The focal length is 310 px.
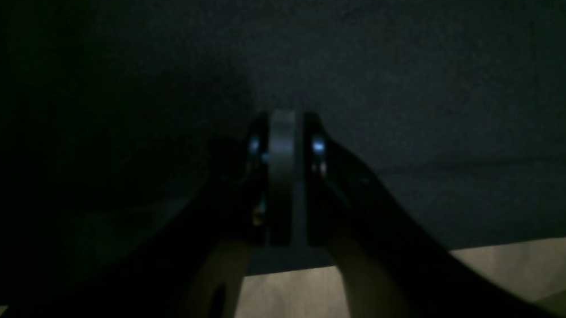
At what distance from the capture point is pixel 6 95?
0.14 meters

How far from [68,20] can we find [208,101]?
0.06 m

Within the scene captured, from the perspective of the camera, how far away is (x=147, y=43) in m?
0.14

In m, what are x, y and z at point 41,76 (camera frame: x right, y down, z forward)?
(-0.104, -0.035, 0.136)

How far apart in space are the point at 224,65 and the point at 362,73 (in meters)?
0.07

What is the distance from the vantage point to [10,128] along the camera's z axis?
0.14 metres

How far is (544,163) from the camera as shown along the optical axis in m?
0.18

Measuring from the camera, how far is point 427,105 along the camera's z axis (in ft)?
0.52

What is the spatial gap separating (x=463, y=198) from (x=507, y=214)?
3.4 cm

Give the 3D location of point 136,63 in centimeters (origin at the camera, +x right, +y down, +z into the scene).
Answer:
(-6.4, -4.2, 13.8)

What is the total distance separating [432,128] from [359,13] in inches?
2.76

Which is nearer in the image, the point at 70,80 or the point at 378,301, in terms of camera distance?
the point at 378,301

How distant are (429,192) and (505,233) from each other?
0.06 metres

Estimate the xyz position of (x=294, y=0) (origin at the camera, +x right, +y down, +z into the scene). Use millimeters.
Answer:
(5, -70, 137)

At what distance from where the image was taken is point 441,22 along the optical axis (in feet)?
0.48

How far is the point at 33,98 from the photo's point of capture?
138mm

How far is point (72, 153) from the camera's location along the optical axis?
0.15m

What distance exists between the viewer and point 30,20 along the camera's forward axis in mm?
129

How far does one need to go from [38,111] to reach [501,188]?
24.3 centimetres

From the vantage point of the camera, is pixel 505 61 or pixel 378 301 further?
pixel 505 61
